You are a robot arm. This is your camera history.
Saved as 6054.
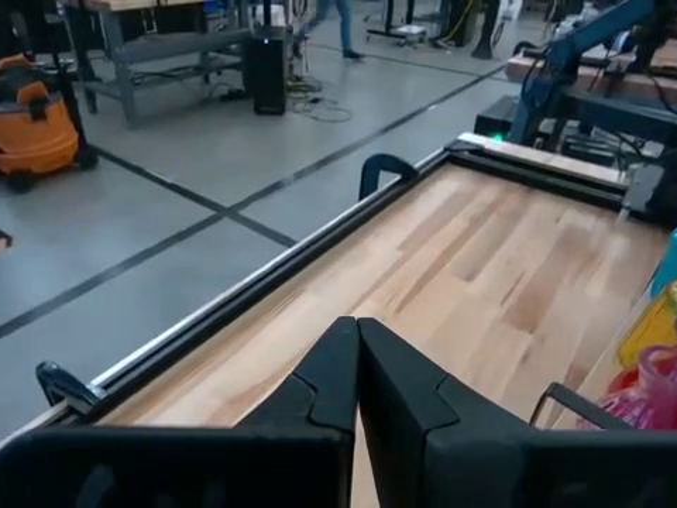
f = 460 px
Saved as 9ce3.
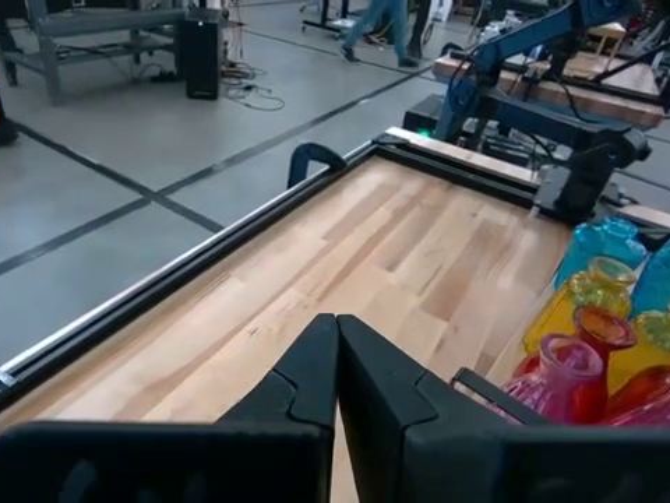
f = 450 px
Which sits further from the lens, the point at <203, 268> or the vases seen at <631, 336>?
the point at <203, 268>
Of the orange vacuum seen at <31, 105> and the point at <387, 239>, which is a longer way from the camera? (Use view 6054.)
the orange vacuum seen at <31, 105>
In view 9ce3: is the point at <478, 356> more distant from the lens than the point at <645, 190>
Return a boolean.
false
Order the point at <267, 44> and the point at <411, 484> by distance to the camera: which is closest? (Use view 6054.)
the point at <411, 484>
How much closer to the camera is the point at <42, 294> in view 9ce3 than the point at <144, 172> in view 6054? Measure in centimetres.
112 cm
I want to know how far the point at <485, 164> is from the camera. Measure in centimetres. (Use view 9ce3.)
about 93 cm
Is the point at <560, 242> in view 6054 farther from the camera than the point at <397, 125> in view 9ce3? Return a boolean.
false
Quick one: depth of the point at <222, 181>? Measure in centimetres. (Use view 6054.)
about 269 cm
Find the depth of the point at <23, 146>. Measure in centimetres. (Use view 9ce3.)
about 249 cm
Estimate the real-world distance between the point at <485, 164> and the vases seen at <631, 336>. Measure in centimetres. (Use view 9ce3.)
about 64 cm
